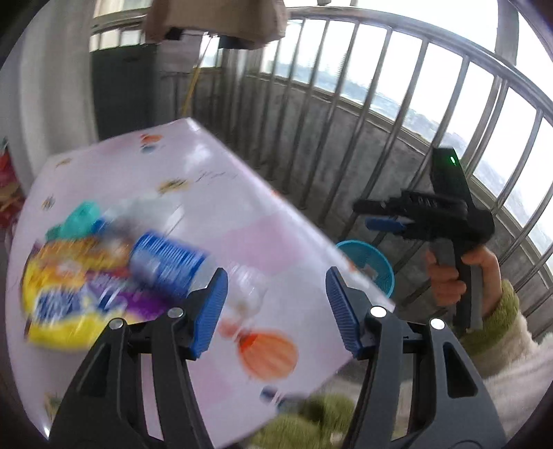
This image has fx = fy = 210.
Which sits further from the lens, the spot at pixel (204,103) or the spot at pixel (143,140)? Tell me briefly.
I'd go with the spot at pixel (204,103).
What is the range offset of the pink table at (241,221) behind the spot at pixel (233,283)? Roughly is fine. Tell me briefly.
8 cm.
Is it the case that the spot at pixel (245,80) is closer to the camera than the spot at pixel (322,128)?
No
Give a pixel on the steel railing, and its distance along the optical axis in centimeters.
(397,114), 62 cm
